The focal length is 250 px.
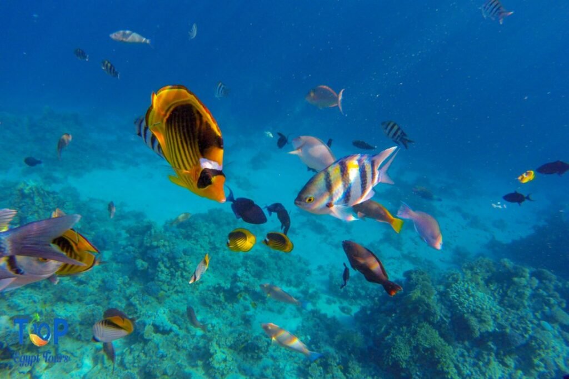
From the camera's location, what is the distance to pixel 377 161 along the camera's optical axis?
6.75 feet

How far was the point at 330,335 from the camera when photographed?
29.1ft

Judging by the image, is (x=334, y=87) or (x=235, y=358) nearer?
(x=235, y=358)

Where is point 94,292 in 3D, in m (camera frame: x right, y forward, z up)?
(-6.27, 8.37, -3.39)

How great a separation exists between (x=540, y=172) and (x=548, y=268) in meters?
13.7

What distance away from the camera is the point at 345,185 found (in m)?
2.01

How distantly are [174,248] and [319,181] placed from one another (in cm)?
920

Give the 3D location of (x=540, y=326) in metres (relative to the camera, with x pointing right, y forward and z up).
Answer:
(9.06, 8.95, -4.83)

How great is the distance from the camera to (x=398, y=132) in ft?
17.7

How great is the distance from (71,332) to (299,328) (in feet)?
22.1

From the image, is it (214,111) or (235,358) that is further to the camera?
(214,111)

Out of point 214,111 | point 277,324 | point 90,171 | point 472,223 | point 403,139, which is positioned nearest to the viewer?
point 403,139

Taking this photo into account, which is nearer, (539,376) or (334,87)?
(539,376)

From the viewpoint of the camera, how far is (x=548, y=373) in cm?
799

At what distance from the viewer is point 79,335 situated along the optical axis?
6891mm

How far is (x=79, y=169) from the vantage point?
18.6 meters

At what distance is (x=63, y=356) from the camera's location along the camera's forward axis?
6219mm

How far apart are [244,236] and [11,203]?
14.2 m

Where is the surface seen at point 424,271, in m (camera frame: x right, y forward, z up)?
(5.39, 9.73, -3.16)

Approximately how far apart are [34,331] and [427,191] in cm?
1274

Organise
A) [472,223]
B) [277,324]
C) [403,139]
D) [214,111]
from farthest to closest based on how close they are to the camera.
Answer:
[214,111]
[472,223]
[277,324]
[403,139]

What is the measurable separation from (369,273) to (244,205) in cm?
240

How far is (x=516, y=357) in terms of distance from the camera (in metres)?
8.21
